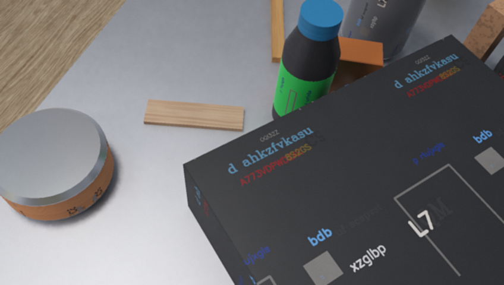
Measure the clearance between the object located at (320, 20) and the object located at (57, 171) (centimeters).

14.2

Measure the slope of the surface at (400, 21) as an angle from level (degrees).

90

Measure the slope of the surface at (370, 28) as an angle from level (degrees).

90

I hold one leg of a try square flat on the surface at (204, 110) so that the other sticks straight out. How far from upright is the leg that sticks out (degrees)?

0

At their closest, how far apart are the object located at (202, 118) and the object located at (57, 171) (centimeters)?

3.6

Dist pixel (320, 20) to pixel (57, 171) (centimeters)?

21.3

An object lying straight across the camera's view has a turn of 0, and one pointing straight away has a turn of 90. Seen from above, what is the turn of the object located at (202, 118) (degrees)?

3

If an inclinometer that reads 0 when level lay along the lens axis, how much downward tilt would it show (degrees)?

57

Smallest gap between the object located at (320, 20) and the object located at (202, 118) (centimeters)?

2.6

